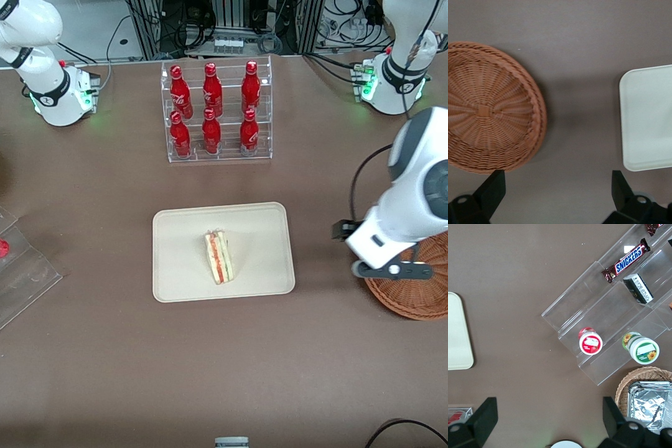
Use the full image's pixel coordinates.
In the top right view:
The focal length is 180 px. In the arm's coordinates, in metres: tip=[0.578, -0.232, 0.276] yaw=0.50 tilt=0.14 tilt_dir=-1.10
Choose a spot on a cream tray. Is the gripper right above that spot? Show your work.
Cream tray: pixel (651, 117)
Spot straight below the gripper: (567, 101)
Gap right in the picture: about 0.203 m
Gap up in the picture: about -0.042 m
Picture right, in the arm's axes = (cos(yaw), sin(yaw)) = (cos(0.50), sin(0.50)) = (0.878, 0.479)
Picture up, in the arm's axes = (-sin(yaw), cos(yaw)) = (-0.479, 0.878)
Move = gap right * picture right + gap up * picture up = 0.203 * (0.878, 0.479) + (-0.042) * (-0.479, 0.878) = (0.198, 0.060) m
Target = tip + move = (0.578, -0.232) + (0.198, 0.060) = (0.776, -0.172) m
Length of the move = sqrt(0.198^2 + 0.060^2) = 0.207 m
Lined up (within 0.02 m)? 0.207 >= 0.02, so no
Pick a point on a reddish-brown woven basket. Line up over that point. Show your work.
Reddish-brown woven basket: pixel (484, 107)
Spot straight below the gripper: (567, 101)
Gap right in the picture: about -0.194 m
Gap up in the picture: about -0.009 m
Picture right, in the arm's axes = (cos(yaw), sin(yaw)) = (cos(0.50), sin(0.50)) = (0.878, 0.479)
Picture up, in the arm's axes = (-sin(yaw), cos(yaw)) = (-0.479, 0.878)
Move = gap right * picture right + gap up * picture up = -0.194 * (0.878, 0.479) + (-0.009) * (-0.479, 0.878) = (-0.166, -0.101) m
Target = tip + move = (0.578, -0.232) + (-0.166, -0.101) = (0.412, -0.333) m
Length of the move = sqrt((-0.166)^2 + (-0.101)^2) = 0.194 m
Lined up to begin with (within 0.02 m)? 0.194 >= 0.02, so no
